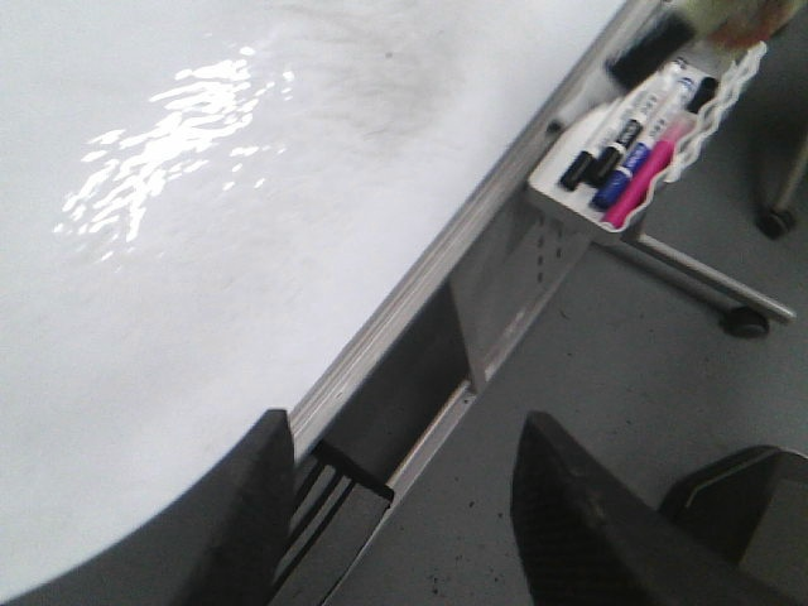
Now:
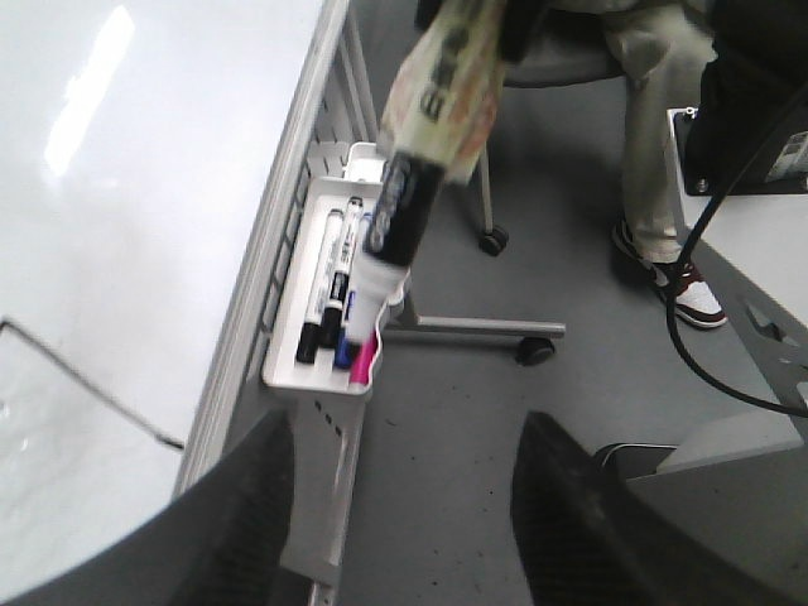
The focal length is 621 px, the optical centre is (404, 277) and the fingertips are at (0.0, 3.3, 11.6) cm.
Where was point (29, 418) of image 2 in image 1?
[402, 76]
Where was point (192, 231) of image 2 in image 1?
out of view
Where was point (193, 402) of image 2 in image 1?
[509, 139]
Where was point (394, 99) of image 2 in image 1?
out of view
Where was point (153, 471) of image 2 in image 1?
[462, 173]
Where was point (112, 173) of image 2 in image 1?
out of view
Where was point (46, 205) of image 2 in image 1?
out of view
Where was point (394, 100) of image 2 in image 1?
out of view
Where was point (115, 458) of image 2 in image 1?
[444, 146]
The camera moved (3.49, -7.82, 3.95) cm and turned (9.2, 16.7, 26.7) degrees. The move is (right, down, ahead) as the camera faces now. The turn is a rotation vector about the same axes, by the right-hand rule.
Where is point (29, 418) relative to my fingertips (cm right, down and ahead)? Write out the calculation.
Same point in image 1: (402, 76)
Lens distortion: small
Without the rotation = (402, 76) rotated by (-9.2, -16.7, -26.7) degrees = (154, 235)
Parallax in y = 235 − 418 = -183 px
Pixels from centre = 235 − 277 = -42 px
Depth = (focal length × move down − pixels from centre × move ahead) ÷ parallax = (621 × (-7.82) − (-42) × 3.95) ÷ (-183) = (-4856.22 − (-165.9)) ÷ (-183) = -4690.32 ÷ (-183) = 25.6 cm
Right of the camera ≈ -15.3 cm
Down from the camera ≈ 5.7 cm
Offset = (right, down, depth) − fingertips = (-15.3, 5.7, 25.6) − (0.0, 3.3, 11.6) = (-15.3, 2.4, 14.0) cm
Is that point where the fingertips would close? no
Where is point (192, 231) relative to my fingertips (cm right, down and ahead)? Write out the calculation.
Same point in image 1: out of view, so can't triangulate
Estimated depth ≈ 33.4 cm
Right of the camera = (x − centre x) × depth ÷ focal length = (192 − 404) × 33.4 ÷ 621 = -11.4 cm
Down from the camera = (y − centre y) × depth ÷ focal length = (231 − 277) × 33.4 ÷ 621 = -2.5 cm
Offset = (right, down, depth) − fingertips = (-11.4, -2.5, 33.4) − (0.0, 3.3, 11.6) = (-11.4, -5.8, 21.8) cm
Is that point where the fingertips would close? no
